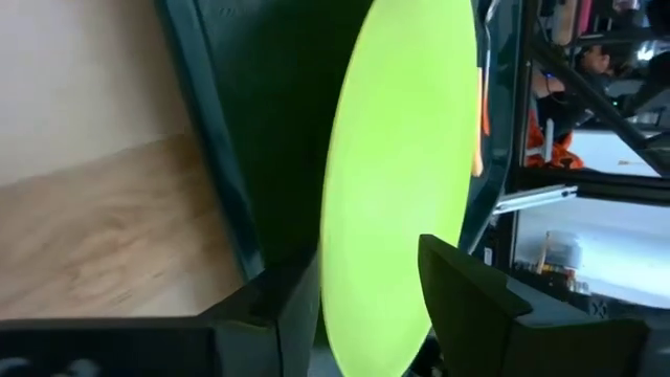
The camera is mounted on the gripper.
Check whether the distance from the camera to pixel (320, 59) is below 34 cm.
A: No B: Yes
B
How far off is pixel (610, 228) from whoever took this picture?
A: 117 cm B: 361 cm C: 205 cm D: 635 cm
B
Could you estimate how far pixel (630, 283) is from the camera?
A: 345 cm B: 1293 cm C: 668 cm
A
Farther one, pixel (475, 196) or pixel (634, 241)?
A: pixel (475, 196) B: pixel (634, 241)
B
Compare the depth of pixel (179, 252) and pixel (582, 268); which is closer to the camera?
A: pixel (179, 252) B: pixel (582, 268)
A
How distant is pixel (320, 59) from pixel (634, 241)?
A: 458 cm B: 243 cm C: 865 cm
A
